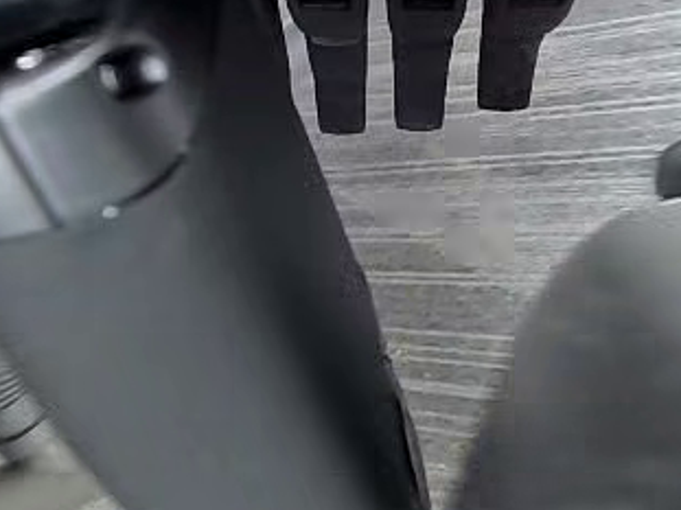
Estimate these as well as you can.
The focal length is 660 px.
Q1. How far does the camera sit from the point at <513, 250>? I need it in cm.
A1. 61.4 centimetres

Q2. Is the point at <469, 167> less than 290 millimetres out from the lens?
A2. nope

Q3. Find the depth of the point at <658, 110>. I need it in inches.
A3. 21.1 inches

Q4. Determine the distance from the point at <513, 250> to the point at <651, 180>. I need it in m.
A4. 0.138 metres

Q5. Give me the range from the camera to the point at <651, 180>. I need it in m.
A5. 0.546 metres

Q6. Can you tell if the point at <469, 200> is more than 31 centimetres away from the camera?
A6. yep

